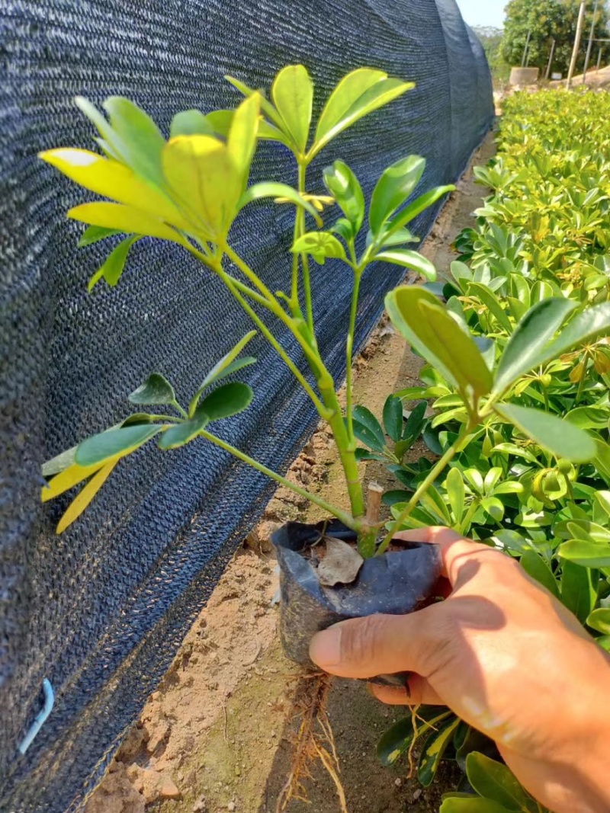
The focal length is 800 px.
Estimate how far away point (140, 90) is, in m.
0.461
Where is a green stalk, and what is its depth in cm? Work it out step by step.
Location: (322, 384)
Endpoints: (227, 247), (364, 516)
Apparent size = sqrt((364 - 227)^2 + (516 - 247)^2) = 302 px
True size ≈ 14.8 cm
Depth = focal length * true size / apparent size = 800 * 14.8 / 302 = 39.2 cm
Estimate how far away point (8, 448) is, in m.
0.328
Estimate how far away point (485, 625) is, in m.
0.372
